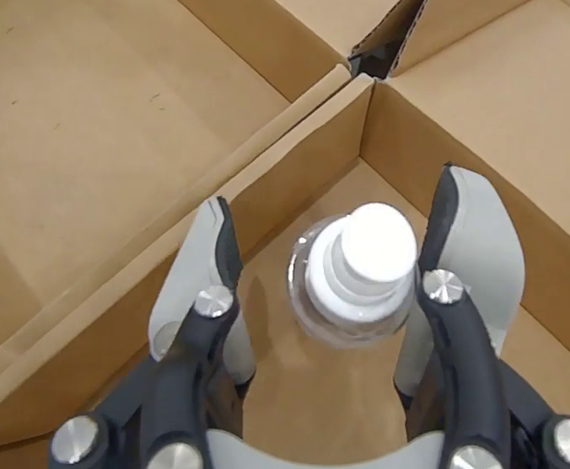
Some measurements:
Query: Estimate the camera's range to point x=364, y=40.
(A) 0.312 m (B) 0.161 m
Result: B
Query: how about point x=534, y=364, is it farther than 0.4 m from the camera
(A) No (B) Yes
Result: A
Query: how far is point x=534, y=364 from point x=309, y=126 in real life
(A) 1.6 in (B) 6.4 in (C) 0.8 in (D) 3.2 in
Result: B
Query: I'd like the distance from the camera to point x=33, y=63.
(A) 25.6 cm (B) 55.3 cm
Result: A
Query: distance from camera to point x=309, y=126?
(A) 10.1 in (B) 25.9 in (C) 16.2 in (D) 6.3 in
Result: D
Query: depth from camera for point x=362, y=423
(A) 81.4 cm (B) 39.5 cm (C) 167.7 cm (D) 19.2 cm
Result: D
